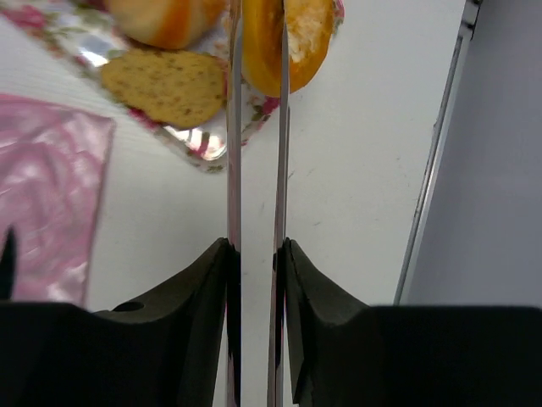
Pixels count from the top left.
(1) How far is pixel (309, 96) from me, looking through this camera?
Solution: Around 0.340 m
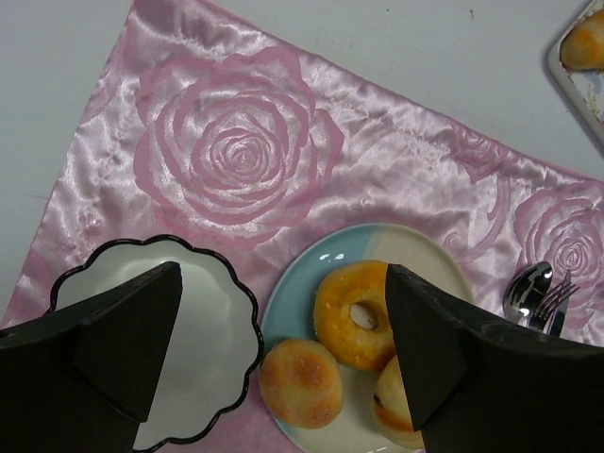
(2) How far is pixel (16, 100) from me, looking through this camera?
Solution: Around 0.256 m
